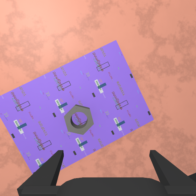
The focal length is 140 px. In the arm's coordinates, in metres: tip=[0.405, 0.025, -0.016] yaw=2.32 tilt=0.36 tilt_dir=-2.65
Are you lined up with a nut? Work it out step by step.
Nut: pixel (75, 127)
Going straight down, the gripper lands at: (99, 132)
Gap right in the picture ≈ -0.037 m
Gap up in the picture ≈ 0.014 m
Picture right, in the arm's axes = (cos(yaw), sin(yaw)) = (cos(2.32), sin(2.32)) = (-0.681, 0.732)
Picture up, in the arm's axes = (-sin(yaw), cos(yaw)) = (-0.732, -0.681)
Move = gap right × picture right + gap up × picture up = -0.037 × (-0.681, 0.732) + 0.014 × (-0.732, -0.681) = (0.015, -0.037) m
Target = tip + move = (0.405, 0.025) + (0.015, -0.037) = (0.420, -0.012) m
Length of the move = √(0.015² + (-0.037)²) = 0.040 m
Lined up (within 0.02 m)? 0.040 ≥ 0.02, so no
